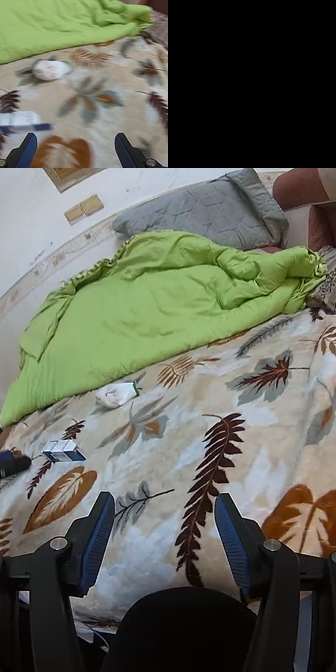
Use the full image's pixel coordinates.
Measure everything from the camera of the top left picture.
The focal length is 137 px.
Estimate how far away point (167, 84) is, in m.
0.364
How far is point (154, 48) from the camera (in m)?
0.535
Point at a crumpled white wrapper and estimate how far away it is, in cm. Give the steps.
Location: (50, 69)
Opposite edges: (31, 69), (69, 71)
Size in pixels = sqrt((69 - 31)^2 + (71 - 69)^2) = 38 px
Physical size: about 10.2 cm
Distance from the camera = focal length * physical size / size in pixels = 137 * 10.2 / 38 = 36.8 cm
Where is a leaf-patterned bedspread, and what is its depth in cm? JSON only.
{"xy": [99, 93], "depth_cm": 33.5}
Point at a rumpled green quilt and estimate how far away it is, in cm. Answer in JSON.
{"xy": [24, 18], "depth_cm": 45.8}
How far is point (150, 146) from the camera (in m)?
0.228
